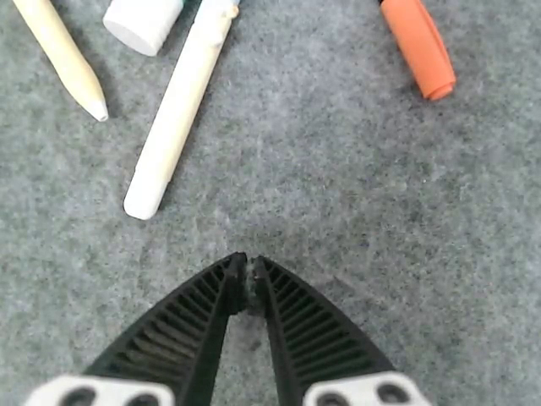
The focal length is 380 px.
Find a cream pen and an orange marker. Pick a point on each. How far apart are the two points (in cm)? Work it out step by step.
Cream pen: pixel (177, 110), depth ≈ 13.4 cm
Orange marker: pixel (418, 46), depth ≈ 13.8 cm
Difference across the image ≈ 8.9 cm
Depth difference = 13.8 - 13.4 = 0.4 cm
Total distance = √(difference across the image² + depth difference²) = √(8.9² + 0.4²) = 8.9 cm
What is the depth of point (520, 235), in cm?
14.2
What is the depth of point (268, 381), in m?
0.13
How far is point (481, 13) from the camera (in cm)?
15.2
